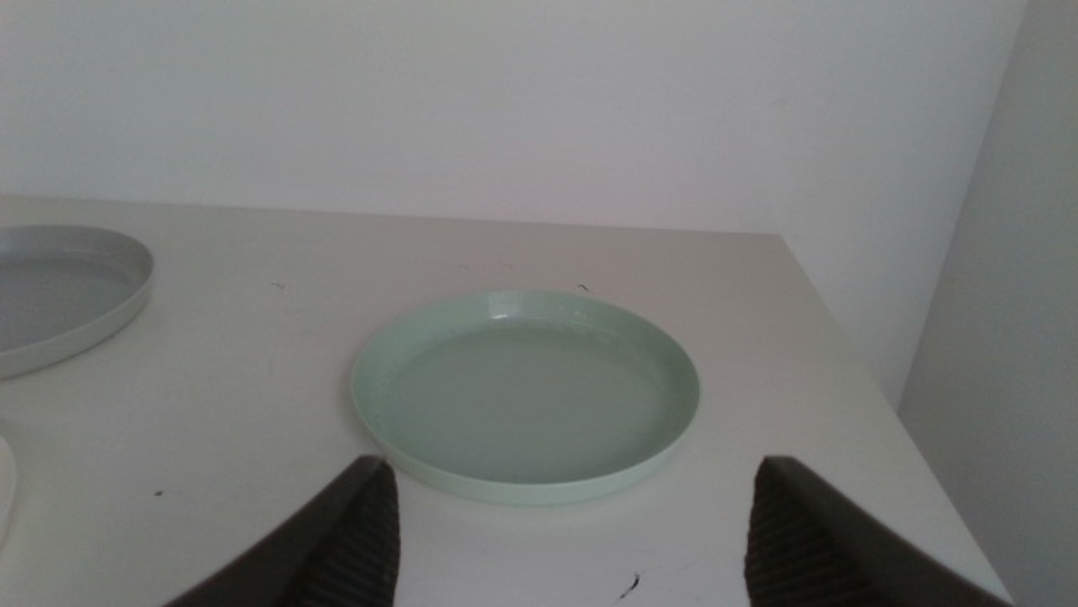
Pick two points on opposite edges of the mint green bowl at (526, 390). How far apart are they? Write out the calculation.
Physical size ≈ 18.0 cm
Edges: (354, 398), (698, 398)
Size in the image = 698 − 354 = 344 px
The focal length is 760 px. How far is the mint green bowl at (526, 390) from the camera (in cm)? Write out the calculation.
Depth = focal length × physical size / size in the image = 760 × 18.0 / 344 = 39.8 cm
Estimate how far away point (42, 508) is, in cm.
33.3
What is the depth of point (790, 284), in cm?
57.4
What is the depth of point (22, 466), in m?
0.36
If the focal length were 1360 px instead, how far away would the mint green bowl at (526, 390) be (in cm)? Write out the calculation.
Depth = focal length × physical size / size in the image = 1360 × 18.0 / 344 = 71.2 cm
